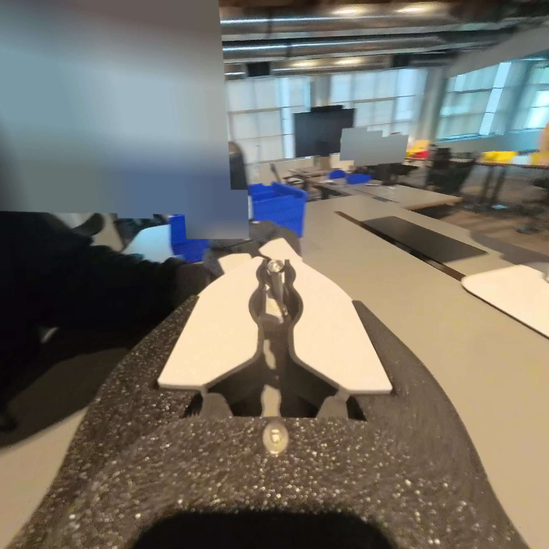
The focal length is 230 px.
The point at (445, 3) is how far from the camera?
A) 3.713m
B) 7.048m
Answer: A
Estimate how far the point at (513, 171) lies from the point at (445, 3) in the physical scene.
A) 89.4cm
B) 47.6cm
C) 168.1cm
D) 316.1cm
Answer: D
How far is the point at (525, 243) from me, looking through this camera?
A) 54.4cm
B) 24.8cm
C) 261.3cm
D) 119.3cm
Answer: C
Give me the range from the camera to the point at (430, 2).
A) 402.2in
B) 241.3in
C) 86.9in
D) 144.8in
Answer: D
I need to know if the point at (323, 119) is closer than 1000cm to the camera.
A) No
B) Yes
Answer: B
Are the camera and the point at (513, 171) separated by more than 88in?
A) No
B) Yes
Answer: B
